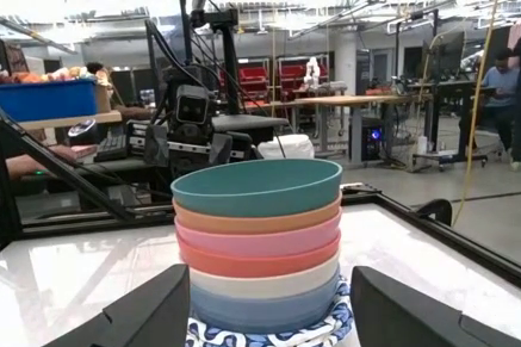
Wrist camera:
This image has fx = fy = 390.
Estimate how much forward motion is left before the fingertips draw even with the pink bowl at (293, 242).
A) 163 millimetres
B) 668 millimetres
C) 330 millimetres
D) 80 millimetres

A)

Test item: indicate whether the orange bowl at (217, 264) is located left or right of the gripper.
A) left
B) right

A)

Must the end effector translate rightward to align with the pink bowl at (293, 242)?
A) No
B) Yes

B)

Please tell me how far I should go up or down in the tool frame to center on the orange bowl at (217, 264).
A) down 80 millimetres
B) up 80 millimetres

A)

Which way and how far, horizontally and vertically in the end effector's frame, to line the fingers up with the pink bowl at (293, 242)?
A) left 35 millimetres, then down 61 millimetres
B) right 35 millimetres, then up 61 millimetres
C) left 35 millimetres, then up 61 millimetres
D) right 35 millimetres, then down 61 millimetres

D)

